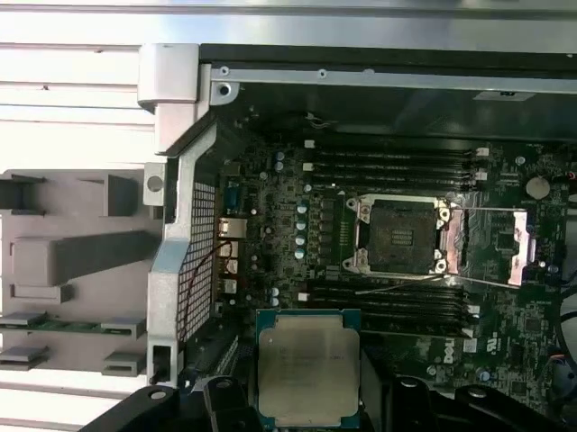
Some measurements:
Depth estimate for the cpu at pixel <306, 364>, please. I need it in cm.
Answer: Depth: 15 cm.
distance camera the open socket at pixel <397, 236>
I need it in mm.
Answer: Close to 324 mm.
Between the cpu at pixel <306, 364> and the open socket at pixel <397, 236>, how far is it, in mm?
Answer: Looks like 200 mm.
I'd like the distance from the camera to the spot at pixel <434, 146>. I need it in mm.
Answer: It's about 321 mm away.
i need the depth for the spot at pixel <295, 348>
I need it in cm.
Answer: Somewhere near 15 cm.
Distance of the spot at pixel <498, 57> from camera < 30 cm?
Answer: Yes.
